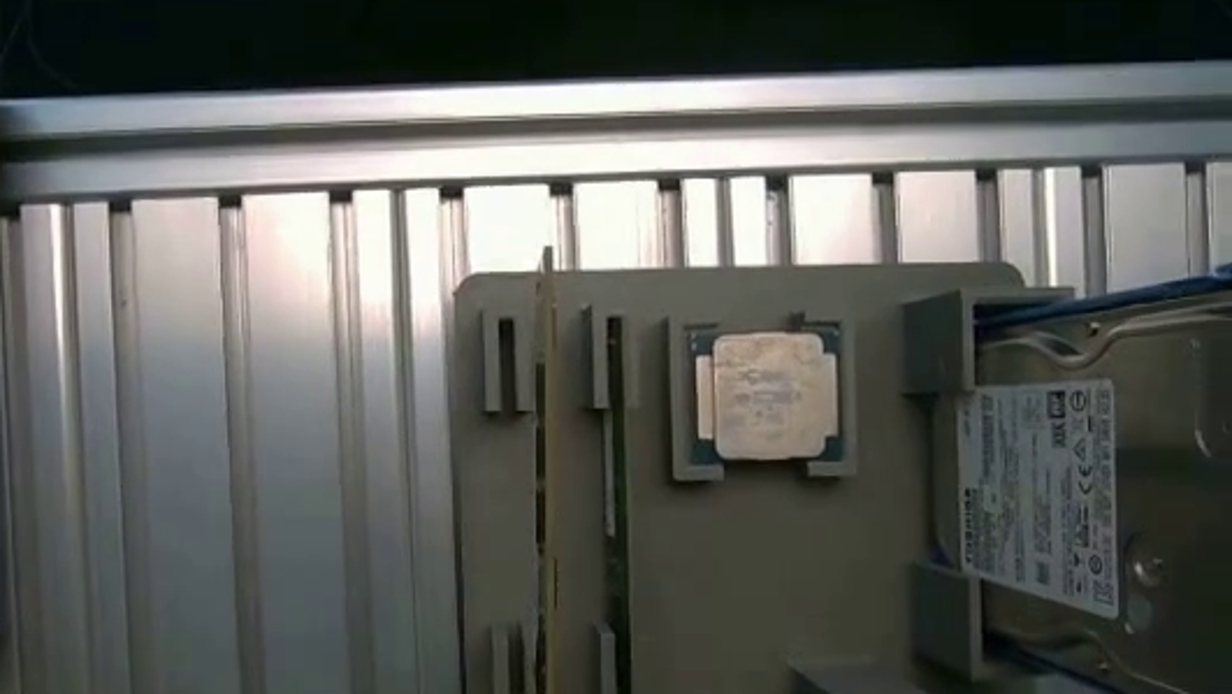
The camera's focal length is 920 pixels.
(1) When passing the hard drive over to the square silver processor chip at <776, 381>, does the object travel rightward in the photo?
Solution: no
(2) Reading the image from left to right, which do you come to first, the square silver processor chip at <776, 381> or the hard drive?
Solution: the square silver processor chip
